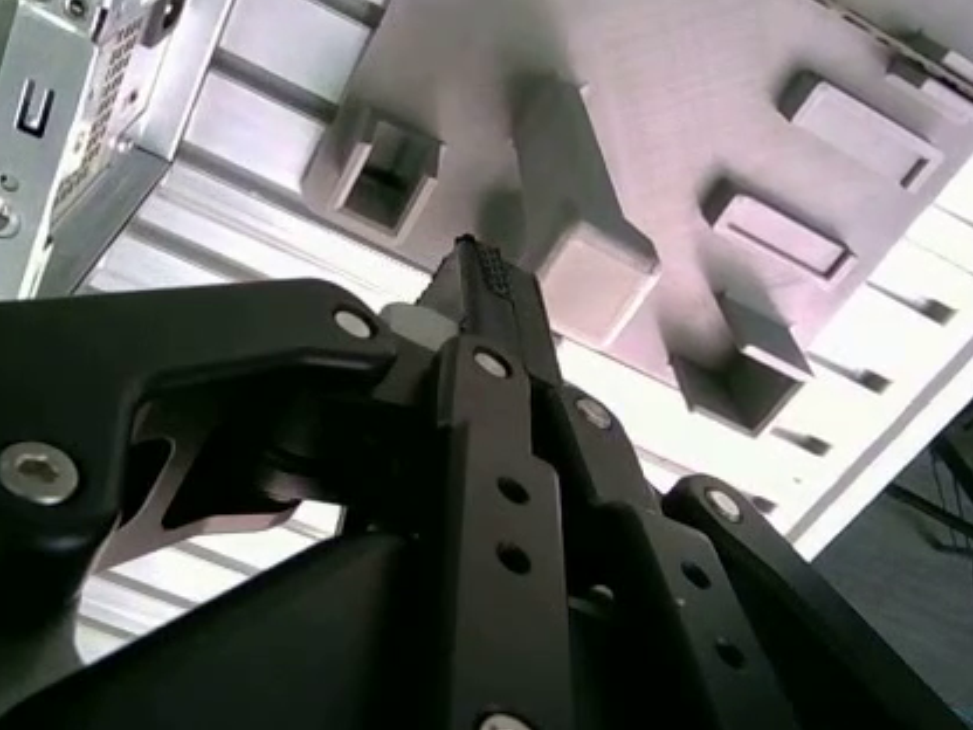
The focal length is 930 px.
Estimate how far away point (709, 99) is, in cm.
33.7
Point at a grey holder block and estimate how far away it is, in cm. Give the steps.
Position in the image: (894, 153)
Edges: (789, 90), (930, 174)
Apparent size = √((930 - 789)² + (174 - 90)²) = 164 px
Actual size ≈ 6.1 cm
Distance = focal length · actual size / apparent size = 930 · 6.1 / 164 = 34.6 cm
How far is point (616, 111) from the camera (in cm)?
34.1
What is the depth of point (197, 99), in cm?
34.9
